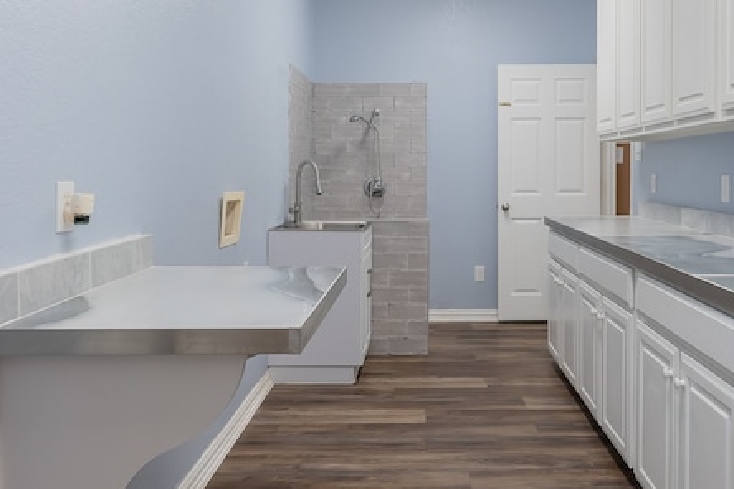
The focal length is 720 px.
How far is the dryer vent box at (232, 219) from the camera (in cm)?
315.2
